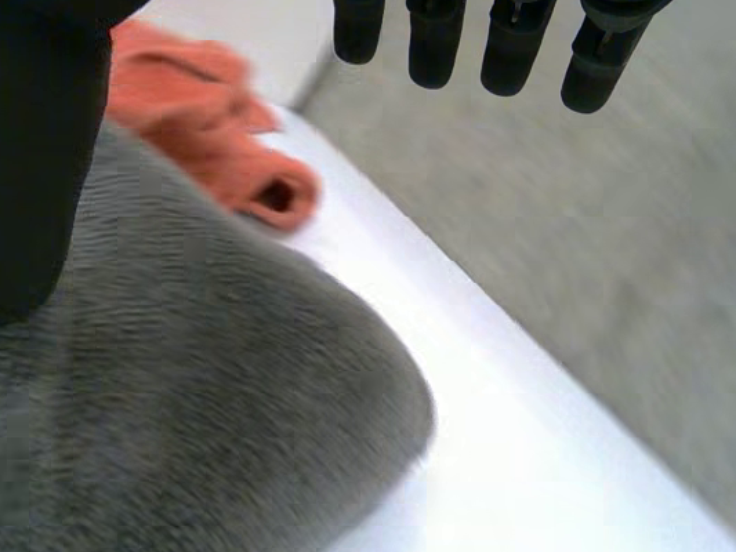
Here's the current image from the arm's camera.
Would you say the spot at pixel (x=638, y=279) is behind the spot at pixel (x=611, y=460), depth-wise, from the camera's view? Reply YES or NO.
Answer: YES
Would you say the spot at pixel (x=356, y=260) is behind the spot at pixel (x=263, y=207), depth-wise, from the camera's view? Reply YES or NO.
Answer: YES
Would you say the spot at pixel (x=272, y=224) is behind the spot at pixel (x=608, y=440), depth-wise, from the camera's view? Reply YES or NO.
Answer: NO
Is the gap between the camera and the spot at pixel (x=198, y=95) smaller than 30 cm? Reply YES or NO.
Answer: NO
